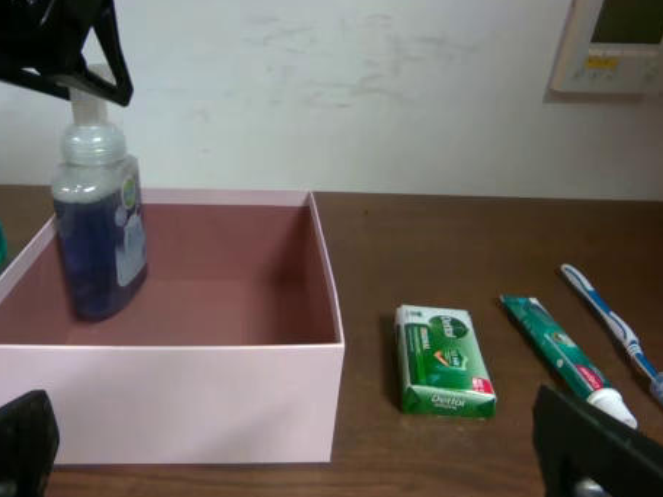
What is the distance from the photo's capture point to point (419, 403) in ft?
1.02

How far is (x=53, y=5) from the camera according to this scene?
21.5cm

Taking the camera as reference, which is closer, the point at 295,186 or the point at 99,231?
the point at 99,231

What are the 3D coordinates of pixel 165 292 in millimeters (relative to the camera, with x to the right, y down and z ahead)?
(-148, 40, 407)

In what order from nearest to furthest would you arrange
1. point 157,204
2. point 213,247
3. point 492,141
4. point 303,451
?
point 303,451, point 157,204, point 213,247, point 492,141

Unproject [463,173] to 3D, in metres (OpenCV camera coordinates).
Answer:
(0.171, -0.099, 0.640)

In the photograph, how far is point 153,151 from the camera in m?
0.58

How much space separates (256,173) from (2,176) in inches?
13.26

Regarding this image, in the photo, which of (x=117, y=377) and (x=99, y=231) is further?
(x=99, y=231)

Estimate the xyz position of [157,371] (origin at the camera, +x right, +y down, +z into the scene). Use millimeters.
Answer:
(-85, 60, 224)

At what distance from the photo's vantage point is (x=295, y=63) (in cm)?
54.5

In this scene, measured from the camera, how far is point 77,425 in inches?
9.38

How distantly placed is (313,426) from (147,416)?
0.09 meters

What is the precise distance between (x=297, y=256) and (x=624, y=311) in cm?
29.5

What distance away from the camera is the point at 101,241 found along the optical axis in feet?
1.00

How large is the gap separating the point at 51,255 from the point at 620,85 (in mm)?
634

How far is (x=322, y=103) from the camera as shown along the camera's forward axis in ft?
1.88

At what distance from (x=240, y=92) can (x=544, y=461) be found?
1.756ft

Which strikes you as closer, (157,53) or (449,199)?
(157,53)

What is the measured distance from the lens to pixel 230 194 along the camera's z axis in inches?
15.12

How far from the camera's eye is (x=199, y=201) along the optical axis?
38.2 cm

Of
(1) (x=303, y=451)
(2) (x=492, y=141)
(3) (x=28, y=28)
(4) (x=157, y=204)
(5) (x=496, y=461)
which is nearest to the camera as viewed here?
(3) (x=28, y=28)

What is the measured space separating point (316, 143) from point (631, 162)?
41.4cm
